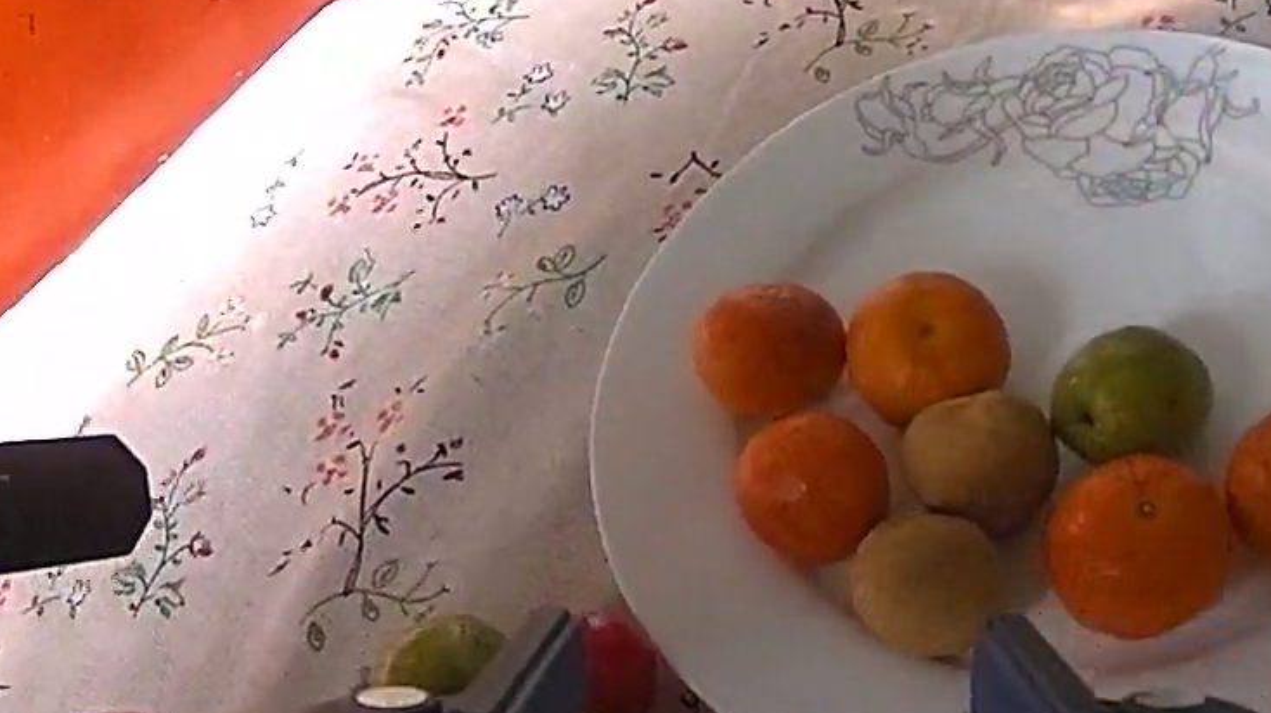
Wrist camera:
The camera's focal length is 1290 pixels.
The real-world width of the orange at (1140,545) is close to 0.03 metres.
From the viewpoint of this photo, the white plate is 0.29 metres away.
